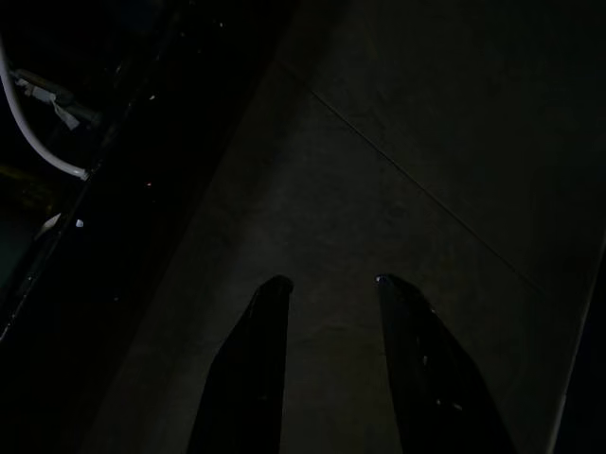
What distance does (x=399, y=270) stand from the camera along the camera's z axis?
1.452ft

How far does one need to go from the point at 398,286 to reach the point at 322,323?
0.303 meters

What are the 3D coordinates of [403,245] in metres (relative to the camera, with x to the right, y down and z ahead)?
(0.111, 0.021, 0.446)

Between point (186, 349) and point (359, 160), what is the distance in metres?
0.254

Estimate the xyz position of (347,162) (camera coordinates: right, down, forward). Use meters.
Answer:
(0.041, -0.069, 0.405)

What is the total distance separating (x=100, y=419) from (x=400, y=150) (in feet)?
1.274

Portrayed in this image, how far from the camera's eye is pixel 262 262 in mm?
364

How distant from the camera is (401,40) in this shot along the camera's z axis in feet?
1.420

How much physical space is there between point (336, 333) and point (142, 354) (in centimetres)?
18.6

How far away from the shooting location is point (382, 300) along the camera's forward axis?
106 mm

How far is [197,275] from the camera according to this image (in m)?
0.335

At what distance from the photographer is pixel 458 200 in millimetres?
490

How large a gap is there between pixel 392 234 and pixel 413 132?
122 mm

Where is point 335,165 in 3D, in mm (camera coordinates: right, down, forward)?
(28, -65, 398)

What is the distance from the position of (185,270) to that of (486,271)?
402 mm

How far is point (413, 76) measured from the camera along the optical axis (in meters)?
0.443

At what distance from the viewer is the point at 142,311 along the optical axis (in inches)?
12.34

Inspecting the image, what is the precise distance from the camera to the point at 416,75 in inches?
17.52

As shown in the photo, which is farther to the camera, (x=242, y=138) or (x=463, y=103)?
(x=463, y=103)

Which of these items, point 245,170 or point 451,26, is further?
point 451,26
